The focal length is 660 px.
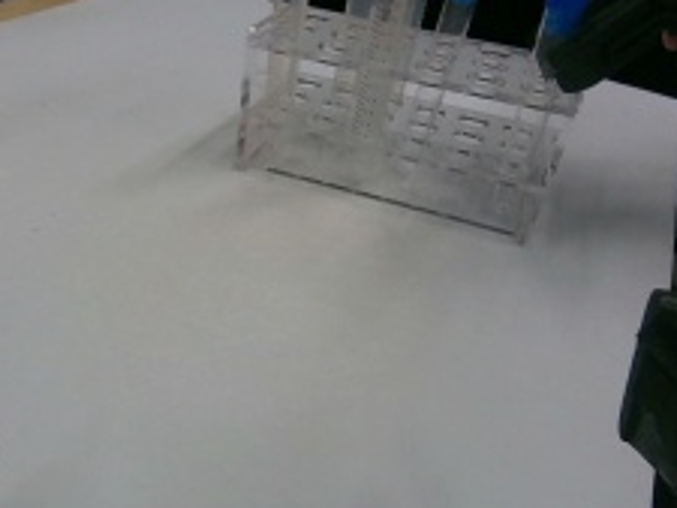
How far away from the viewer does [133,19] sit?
0.548 meters

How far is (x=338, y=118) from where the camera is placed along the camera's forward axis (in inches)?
12.93

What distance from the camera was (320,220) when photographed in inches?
12.74

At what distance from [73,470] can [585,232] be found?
279 mm

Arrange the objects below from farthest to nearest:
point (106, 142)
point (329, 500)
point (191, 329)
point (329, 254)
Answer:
point (106, 142) > point (329, 254) > point (191, 329) > point (329, 500)

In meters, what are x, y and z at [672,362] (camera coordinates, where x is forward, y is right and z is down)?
(0.085, 0.040, 0.013)

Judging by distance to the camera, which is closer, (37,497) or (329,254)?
(37,497)

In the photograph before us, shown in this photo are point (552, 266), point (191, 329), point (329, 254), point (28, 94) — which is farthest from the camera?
point (28, 94)

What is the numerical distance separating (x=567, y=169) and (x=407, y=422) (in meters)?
0.252

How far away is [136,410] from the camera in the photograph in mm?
205

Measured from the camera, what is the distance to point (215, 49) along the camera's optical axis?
513mm

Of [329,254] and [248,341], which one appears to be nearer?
[248,341]

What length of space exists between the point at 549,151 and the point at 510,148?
0.055ft

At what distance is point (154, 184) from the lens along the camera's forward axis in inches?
12.90

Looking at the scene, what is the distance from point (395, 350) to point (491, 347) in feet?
0.131

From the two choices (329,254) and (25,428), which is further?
(329,254)

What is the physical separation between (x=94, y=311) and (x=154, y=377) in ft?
0.141

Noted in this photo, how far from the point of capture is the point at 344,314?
26.6 cm

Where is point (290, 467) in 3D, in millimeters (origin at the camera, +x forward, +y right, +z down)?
(199, -15, 66)

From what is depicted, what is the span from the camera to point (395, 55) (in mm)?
314

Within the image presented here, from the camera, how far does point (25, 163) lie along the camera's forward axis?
32.4cm

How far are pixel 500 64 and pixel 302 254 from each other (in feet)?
0.453

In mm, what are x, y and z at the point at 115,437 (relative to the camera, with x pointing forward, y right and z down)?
(195, -70, 58)
